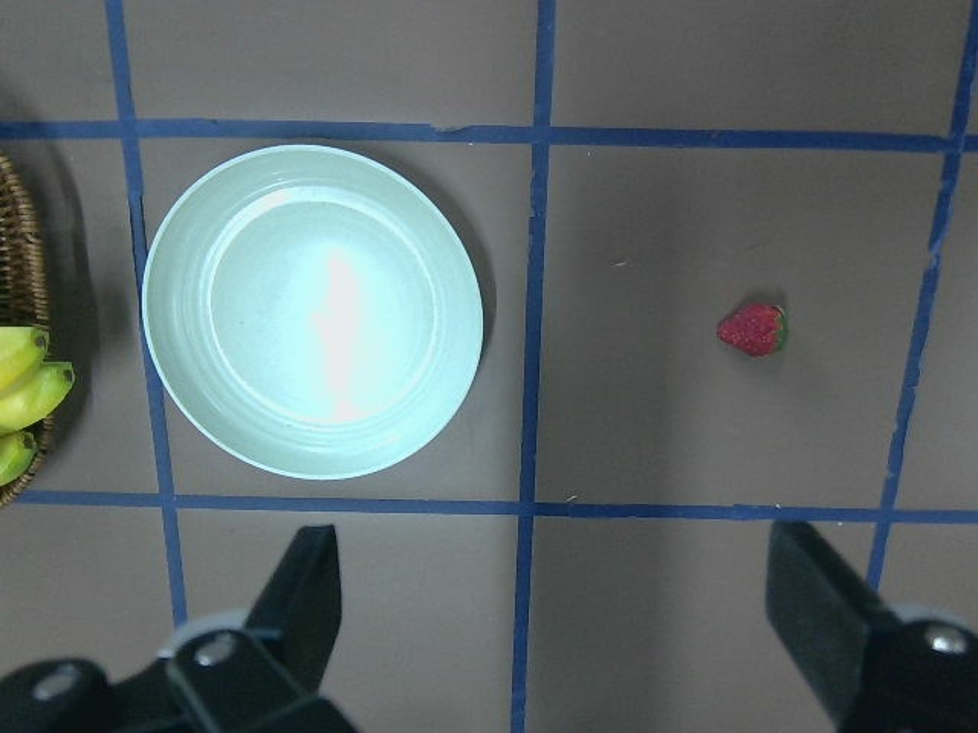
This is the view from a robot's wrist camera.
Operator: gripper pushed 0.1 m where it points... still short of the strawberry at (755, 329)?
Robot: Yes.
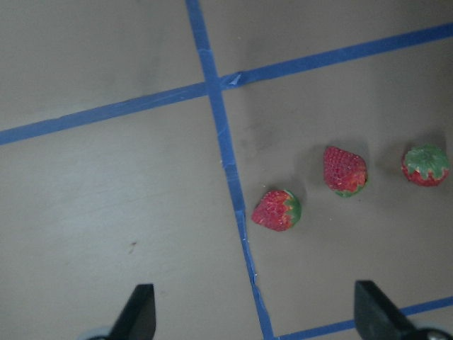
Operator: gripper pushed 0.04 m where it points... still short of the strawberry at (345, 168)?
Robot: Yes.
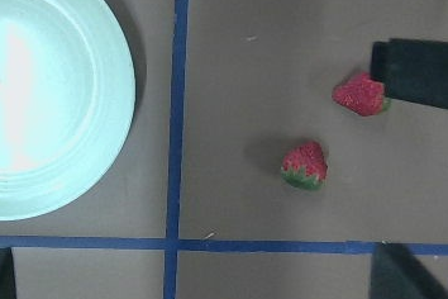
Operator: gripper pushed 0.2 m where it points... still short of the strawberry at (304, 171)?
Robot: Yes.
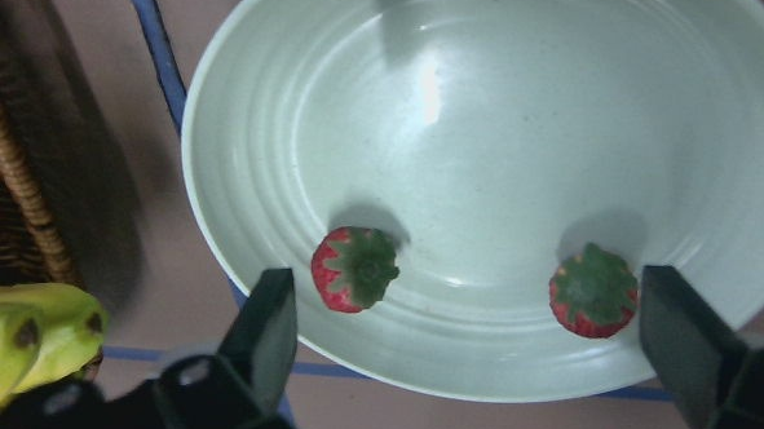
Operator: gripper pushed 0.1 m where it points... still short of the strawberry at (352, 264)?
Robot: No.
